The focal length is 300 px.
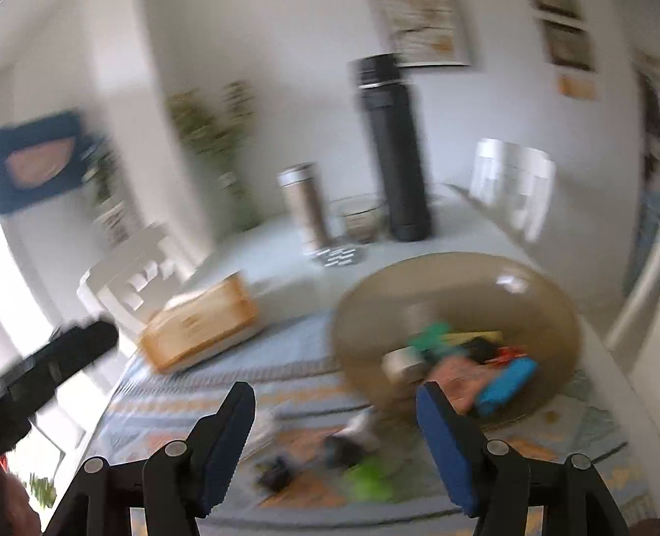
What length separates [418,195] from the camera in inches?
21.49

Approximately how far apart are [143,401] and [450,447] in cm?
46.3

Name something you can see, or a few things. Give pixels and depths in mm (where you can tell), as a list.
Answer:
- blue lighter [505, 386]: 230 mm
- brown glass bowl [547, 285]
- white block [401, 364]: 293 mm

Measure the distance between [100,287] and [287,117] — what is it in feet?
2.414

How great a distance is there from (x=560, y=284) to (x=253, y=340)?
4.523ft

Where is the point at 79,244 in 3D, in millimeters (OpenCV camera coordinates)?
(-959, -133, 874)

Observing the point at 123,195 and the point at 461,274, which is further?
the point at 123,195

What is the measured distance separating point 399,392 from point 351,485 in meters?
0.107

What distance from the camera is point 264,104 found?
0.867 meters

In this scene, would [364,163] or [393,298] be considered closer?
[393,298]

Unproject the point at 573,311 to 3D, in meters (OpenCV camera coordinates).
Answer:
(0.245, 0.033, 0.232)

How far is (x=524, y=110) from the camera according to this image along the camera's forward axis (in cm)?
81.4

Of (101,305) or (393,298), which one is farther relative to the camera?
(101,305)

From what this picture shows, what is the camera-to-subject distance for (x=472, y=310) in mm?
357

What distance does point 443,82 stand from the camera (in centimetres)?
81.5

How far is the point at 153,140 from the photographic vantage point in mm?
767

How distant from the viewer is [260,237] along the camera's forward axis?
0.867 m

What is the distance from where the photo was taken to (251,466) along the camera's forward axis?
25.2 cm
